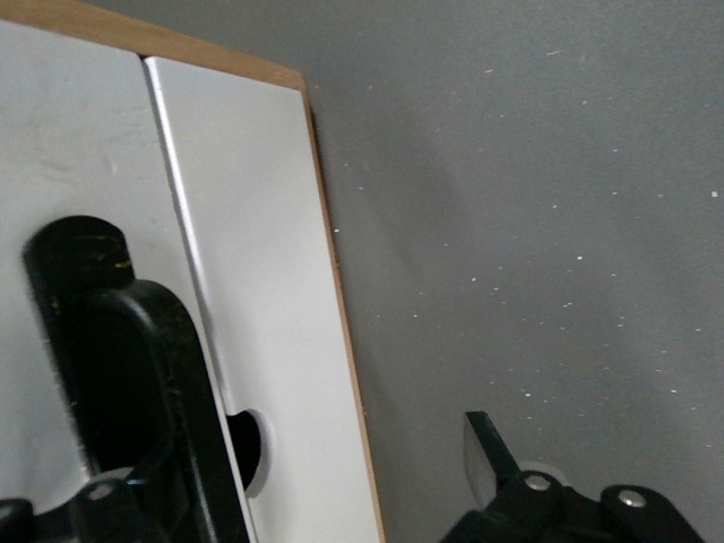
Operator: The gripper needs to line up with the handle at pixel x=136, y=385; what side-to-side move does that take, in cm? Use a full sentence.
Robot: I need to move sideways to line up with the handle at pixel x=136, y=385, and the move is 6 centimeters left.
